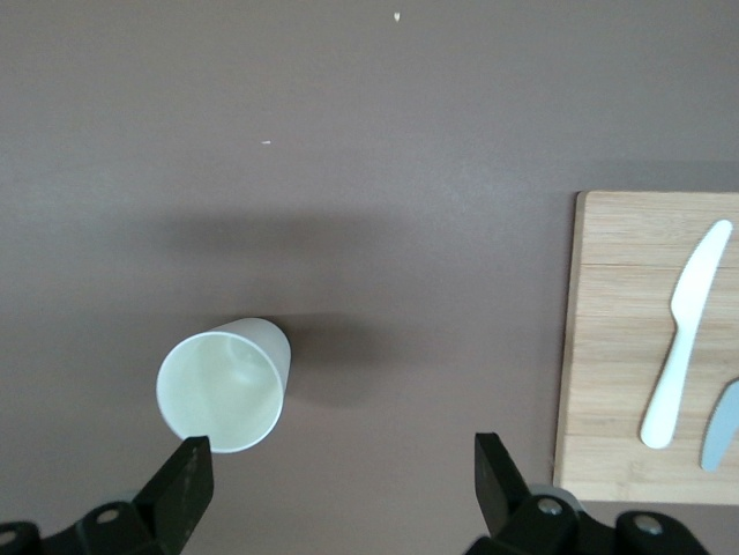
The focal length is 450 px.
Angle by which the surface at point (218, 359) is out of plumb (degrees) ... 9 degrees
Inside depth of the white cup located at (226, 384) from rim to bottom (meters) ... 0.08 m
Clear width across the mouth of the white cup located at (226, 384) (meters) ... 0.07 m
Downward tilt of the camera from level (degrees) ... 82 degrees
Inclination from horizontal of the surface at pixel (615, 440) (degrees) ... 1 degree
